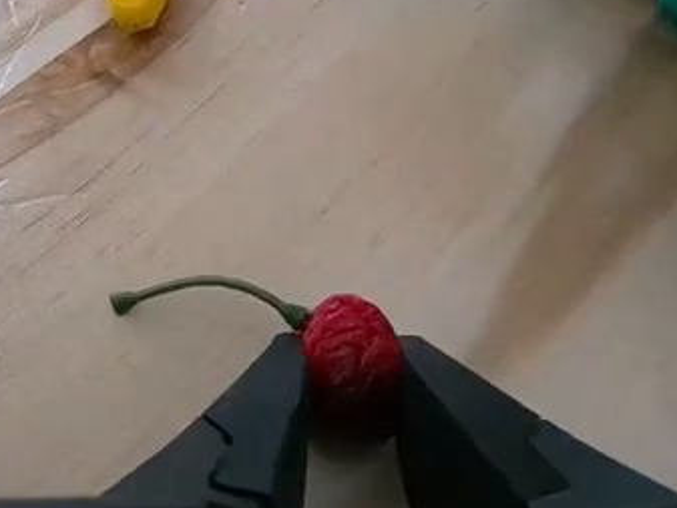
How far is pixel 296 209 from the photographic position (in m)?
0.128

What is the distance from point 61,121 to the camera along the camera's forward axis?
12.8 centimetres

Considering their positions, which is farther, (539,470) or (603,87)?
(603,87)

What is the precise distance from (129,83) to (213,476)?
0.100m

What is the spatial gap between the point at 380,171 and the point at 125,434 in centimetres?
7.1

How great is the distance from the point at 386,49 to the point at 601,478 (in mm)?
112

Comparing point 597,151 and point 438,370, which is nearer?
point 438,370

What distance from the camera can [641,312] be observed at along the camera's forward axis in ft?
0.425

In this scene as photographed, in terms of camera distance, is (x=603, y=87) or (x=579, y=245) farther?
(x=603, y=87)

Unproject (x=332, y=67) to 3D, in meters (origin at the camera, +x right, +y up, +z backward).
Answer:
(-0.002, 0.042, -0.146)

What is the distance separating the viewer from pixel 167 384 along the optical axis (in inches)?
4.29

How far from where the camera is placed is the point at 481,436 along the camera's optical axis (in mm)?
71

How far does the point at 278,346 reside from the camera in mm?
100

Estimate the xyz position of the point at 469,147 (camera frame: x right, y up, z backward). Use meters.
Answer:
(0.028, 0.023, -0.141)

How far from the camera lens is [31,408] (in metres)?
0.103

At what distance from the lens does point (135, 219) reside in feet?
0.399

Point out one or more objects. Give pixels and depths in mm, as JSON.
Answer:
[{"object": "red cherry", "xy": [352, 348], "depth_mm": 99}, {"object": "thin green stem", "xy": [201, 282], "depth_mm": 117}]
